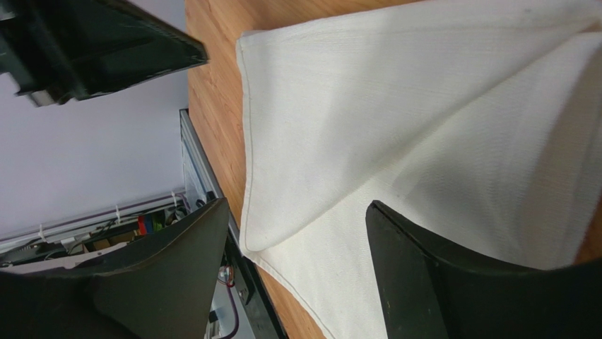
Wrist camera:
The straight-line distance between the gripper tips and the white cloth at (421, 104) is 74 mm.
